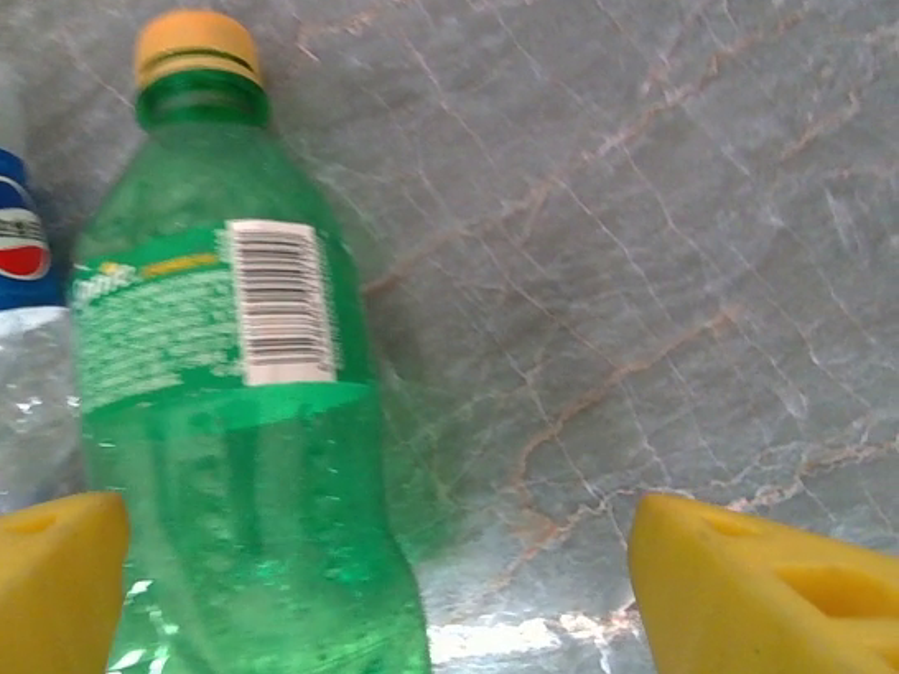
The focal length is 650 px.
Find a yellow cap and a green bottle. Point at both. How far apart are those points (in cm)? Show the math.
Yellow cap: at (180, 40), depth ≈ 14.9 cm
Green bottle: at (231, 388), depth ≈ 11.0 cm
Offset across the image ≈ 7.7 cm
Depth offset = 14.9 − 11.0 = 3.9 cm
Total distance = √(offset across the image² + depth offset²) = √(7.7² + 3.9²) = 8.6 cm
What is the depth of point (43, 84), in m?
0.191
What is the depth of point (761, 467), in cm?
14.4
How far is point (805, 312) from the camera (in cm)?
14.4
